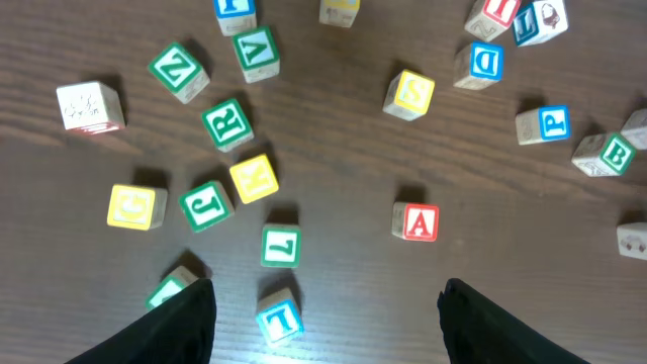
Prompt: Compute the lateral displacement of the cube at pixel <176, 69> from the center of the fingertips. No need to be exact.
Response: Left: 0.11 m

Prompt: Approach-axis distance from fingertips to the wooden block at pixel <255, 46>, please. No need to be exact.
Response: ~0.20 m

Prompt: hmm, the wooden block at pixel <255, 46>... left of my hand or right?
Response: Left

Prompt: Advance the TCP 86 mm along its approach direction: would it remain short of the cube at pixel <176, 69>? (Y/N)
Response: Y

